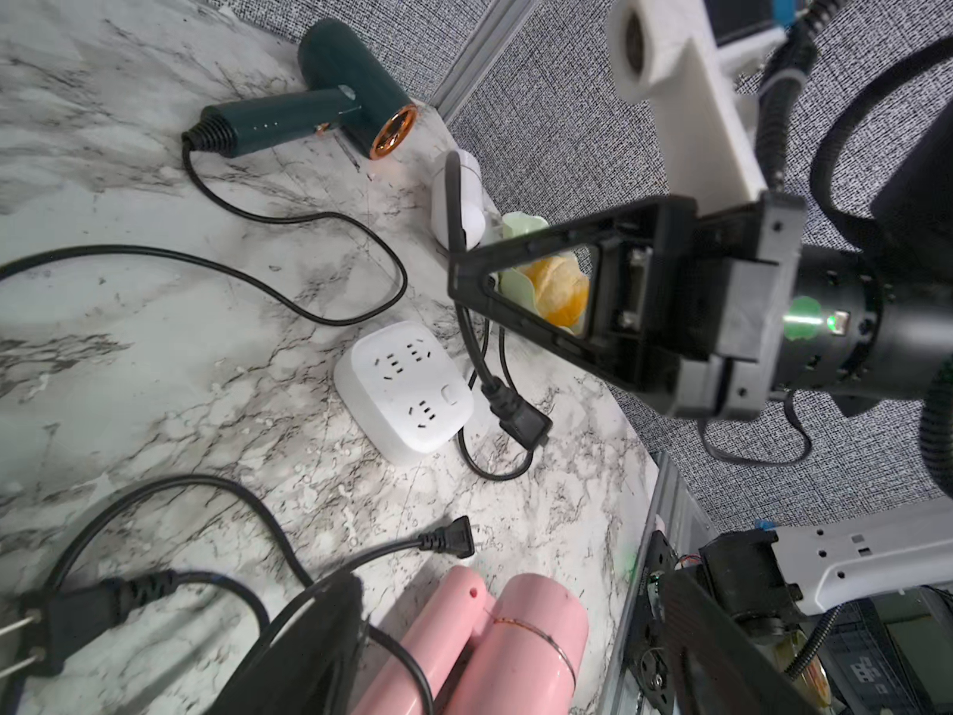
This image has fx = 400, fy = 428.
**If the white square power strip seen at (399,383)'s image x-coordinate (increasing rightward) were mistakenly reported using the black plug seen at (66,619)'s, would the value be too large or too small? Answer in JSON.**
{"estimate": "too small"}

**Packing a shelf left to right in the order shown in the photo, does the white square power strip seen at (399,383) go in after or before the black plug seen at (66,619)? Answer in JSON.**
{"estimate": "after"}

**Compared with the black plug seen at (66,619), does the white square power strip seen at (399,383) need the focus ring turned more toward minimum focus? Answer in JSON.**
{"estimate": "no"}

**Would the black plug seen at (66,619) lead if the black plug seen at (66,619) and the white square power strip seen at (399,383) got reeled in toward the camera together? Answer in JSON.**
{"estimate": "yes"}

